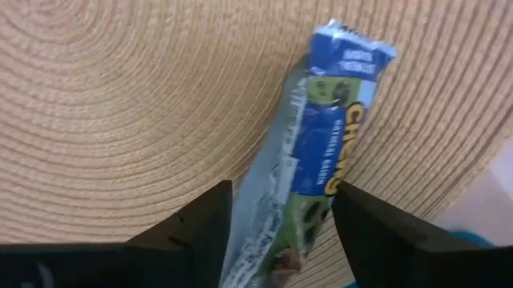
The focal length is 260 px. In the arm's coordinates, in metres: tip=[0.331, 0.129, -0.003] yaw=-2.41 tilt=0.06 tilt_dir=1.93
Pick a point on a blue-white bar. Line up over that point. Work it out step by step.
Blue-white bar: pixel (321, 173)
Going straight down, the gripper lands at: (283, 190)
Gap right in the image: about 0.009 m
Gap up in the image: about 0.021 m
Image right, in the arm's axes = (cos(yaw), sin(yaw)) = (cos(-2.41), sin(-2.41)) = (-0.744, -0.668)
Image up, in the arm's axes = (-sin(yaw), cos(yaw)) = (0.668, -0.744)
Move = gap right * image right + gap up * image up = 0.009 * (-0.744, -0.668) + 0.021 * (0.668, -0.744) = (0.007, -0.022) m
New position = tip + move = (0.331, 0.129) + (0.007, -0.022) = (0.338, 0.107) m
Distance to move = sqrt(0.007^2 + (-0.022)^2) = 0.023 m
Lined up to begin with (within 0.02 m)? 0.023 >= 0.02, so no
